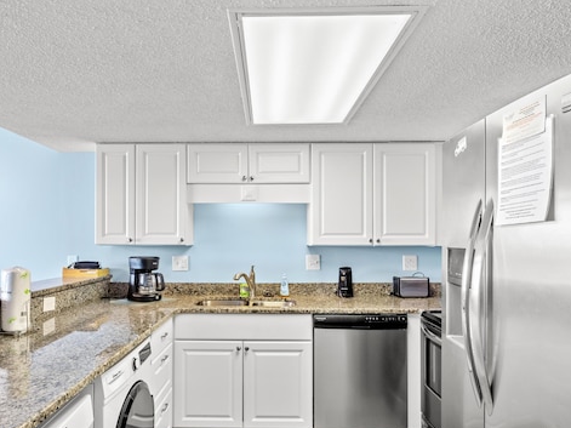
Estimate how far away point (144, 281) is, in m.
3.262
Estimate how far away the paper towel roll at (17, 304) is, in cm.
203.5
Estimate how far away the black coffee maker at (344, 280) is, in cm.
343.6
